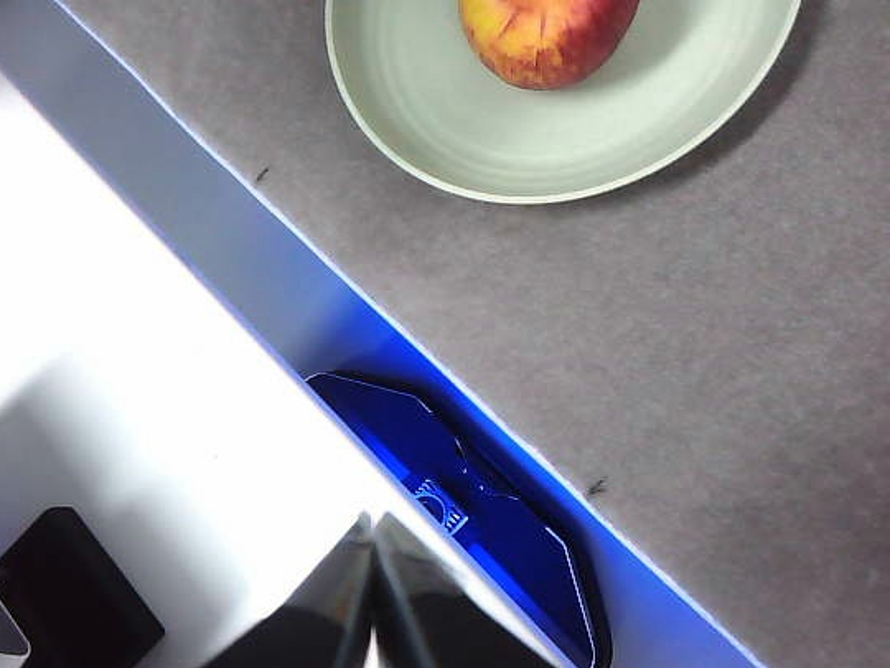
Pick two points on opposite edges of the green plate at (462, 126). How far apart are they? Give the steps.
True size: about 16.7 cm
Opposite edges: (345, 101), (744, 101)
Size in pixels = 744 - 345 = 399 px
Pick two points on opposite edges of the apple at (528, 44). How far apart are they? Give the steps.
True size: about 5.8 cm
Opposite edges: (470, 44), (617, 44)
Size in pixels = 617 - 470 = 147 px
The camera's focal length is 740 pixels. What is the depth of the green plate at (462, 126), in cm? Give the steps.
Distance = focal length * true size / size in pixels = 740 * 16.7 / 399 = 31.0 cm
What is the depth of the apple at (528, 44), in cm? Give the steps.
Distance = focal length * true size / size in pixels = 740 * 5.8 / 147 = 29.2 cm
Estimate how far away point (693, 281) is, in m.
0.308
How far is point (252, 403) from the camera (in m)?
0.355
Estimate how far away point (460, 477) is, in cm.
95.2
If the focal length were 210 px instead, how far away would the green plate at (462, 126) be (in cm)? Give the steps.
Distance = focal length * true size / size in pixels = 210 * 16.7 / 399 = 8.8 cm
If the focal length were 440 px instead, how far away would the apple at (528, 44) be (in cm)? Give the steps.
Distance = focal length * true size / size in pixels = 440 * 5.8 / 147 = 17.4 cm
